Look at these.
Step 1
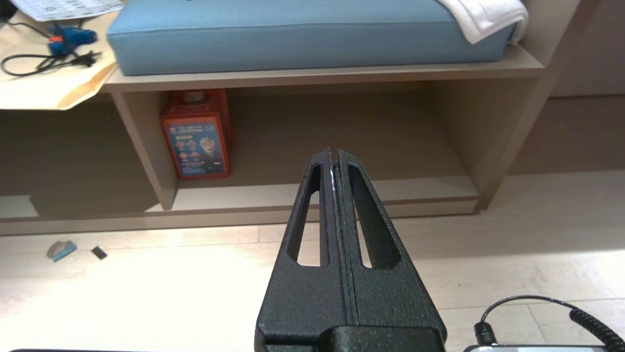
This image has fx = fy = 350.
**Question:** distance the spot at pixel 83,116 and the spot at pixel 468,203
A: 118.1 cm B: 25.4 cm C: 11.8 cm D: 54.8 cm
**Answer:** A

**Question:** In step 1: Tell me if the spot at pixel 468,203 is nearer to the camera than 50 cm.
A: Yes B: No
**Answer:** B

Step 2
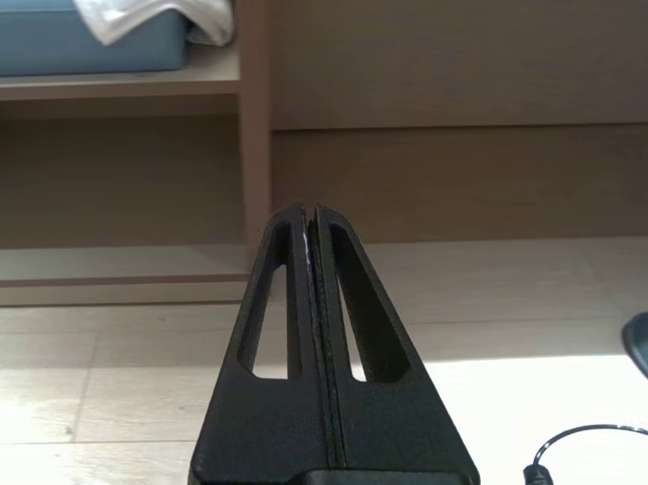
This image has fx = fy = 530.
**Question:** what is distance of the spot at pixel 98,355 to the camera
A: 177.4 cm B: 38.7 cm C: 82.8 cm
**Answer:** C

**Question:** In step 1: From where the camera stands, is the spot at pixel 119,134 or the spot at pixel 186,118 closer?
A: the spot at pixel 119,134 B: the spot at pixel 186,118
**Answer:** B

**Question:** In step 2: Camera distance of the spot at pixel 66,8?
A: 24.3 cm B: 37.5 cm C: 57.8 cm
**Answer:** C

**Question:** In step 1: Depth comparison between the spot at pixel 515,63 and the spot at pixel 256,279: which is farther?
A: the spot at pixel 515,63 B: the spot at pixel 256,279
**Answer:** B

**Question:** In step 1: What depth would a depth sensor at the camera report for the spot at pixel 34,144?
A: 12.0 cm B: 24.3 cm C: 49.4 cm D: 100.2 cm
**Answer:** D

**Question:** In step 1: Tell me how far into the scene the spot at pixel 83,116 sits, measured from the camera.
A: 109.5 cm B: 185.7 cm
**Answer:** A

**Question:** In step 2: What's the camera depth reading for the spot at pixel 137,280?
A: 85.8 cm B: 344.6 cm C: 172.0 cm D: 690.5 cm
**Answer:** A

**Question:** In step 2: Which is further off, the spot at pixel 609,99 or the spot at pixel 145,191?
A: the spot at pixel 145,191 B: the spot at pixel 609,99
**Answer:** B

